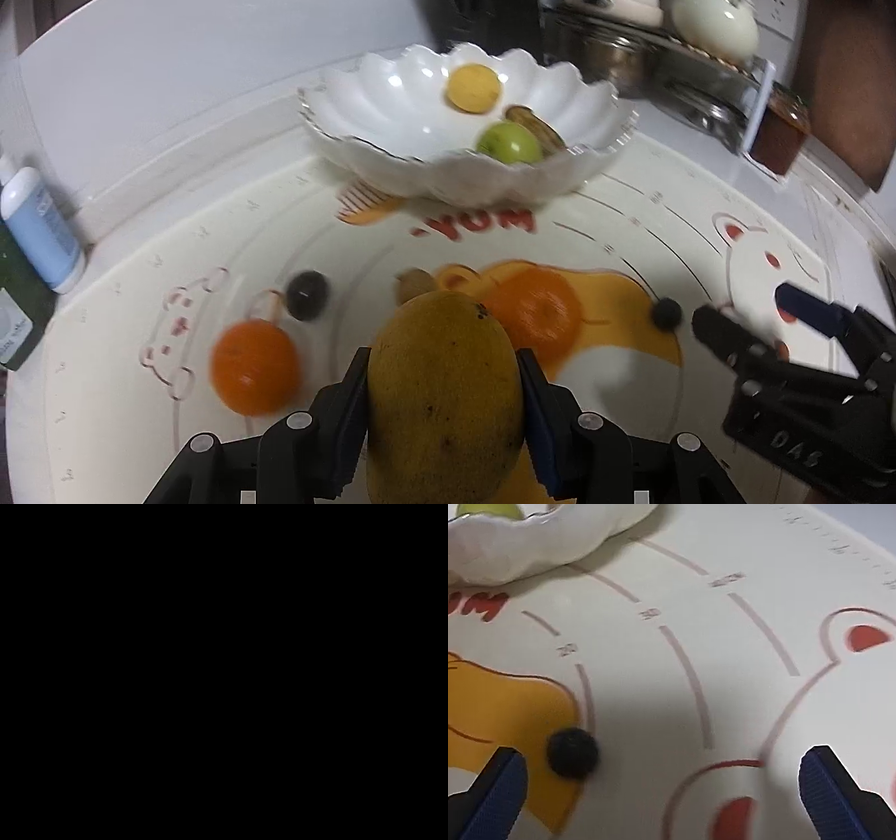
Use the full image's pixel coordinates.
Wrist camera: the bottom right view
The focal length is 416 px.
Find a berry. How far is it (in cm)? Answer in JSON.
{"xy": [571, 752], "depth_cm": 15.2}
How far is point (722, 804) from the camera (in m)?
0.149
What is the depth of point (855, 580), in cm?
25.7
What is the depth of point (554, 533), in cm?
19.5
